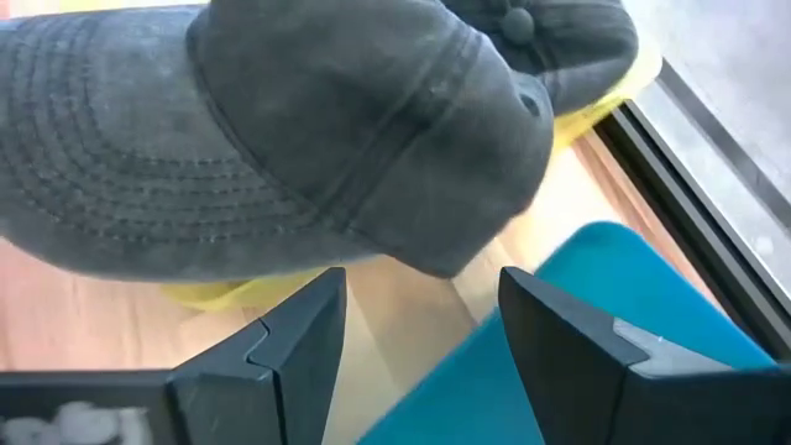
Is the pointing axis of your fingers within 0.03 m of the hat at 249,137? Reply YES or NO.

NO

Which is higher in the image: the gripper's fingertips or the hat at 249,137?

In the image, the hat at 249,137 appears higher than the gripper's fingertips.

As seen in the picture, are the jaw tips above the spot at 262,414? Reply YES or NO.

YES.

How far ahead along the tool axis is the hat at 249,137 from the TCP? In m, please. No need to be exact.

0.04 m ahead.

